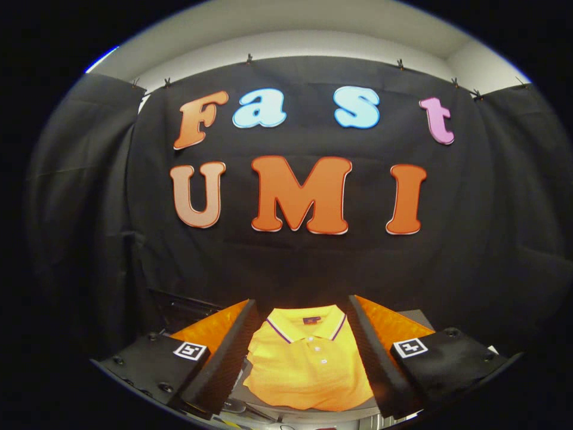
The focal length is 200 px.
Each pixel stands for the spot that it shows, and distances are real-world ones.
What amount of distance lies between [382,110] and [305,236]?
2.529ft

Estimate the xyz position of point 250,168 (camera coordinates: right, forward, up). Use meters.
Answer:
(-0.160, 0.828, 0.235)

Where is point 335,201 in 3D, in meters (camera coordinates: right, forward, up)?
(0.197, 0.769, 0.063)

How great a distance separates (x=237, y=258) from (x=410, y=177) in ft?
2.914

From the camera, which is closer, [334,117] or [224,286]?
[334,117]

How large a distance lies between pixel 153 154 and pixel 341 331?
1.287 metres

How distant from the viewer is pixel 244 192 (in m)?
0.835

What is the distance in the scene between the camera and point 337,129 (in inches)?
30.15

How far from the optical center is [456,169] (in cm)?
66.4

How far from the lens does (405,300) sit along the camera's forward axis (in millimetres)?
743

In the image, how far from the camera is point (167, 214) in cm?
94.4

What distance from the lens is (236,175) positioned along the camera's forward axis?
2.759 ft

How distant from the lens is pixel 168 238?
95.6 centimetres

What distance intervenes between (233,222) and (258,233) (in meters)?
0.131

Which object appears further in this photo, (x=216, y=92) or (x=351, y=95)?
(x=216, y=92)

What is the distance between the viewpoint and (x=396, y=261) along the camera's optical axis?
2.433 feet

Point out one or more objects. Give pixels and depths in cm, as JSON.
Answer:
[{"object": "folded yellow polo shirt", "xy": [307, 366], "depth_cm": 23.8}]
